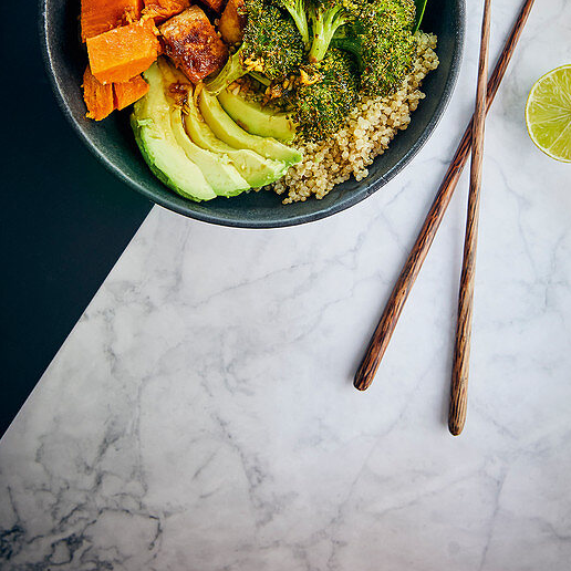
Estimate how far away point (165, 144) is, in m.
0.481
